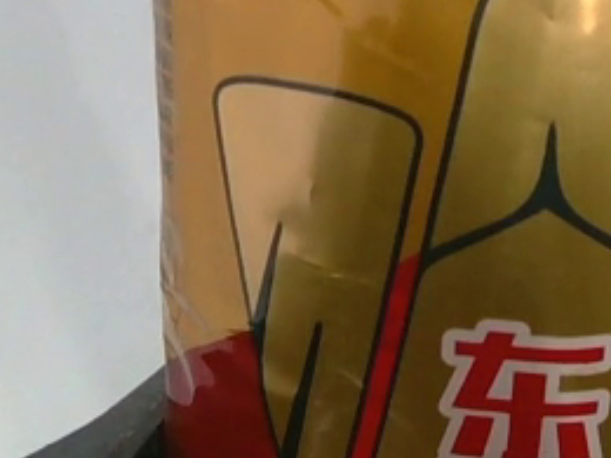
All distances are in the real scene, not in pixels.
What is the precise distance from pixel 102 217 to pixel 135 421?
0.29 meters

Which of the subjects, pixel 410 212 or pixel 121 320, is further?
pixel 121 320

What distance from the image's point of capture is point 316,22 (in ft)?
0.26

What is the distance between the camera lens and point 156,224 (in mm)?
385

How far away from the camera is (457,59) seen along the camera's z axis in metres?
0.08

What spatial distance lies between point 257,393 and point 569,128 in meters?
0.04

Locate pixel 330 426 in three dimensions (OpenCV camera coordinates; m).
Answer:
(0.003, 0.020, 0.092)

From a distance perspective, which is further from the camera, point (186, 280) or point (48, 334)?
point (48, 334)

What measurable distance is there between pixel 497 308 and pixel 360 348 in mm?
14

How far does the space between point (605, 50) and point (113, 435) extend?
7.1 centimetres

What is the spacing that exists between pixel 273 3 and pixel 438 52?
0.050ft

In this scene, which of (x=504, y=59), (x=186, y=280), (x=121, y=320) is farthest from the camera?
(x=121, y=320)

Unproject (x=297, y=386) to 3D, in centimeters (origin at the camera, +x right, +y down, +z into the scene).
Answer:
(-0.1, 1.6, 9.2)

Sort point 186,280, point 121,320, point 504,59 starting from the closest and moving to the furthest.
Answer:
1. point 504,59
2. point 186,280
3. point 121,320

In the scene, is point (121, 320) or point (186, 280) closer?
point (186, 280)

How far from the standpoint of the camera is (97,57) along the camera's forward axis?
41.0 centimetres

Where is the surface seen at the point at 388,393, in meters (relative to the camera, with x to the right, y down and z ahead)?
(0.008, 0.016, 0.089)

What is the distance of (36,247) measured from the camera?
408mm

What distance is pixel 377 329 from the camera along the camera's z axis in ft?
0.29

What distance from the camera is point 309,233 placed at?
8.6cm

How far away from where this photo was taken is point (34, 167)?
0.41 metres

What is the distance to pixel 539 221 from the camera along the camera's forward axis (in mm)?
81

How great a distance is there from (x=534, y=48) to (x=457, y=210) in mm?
16
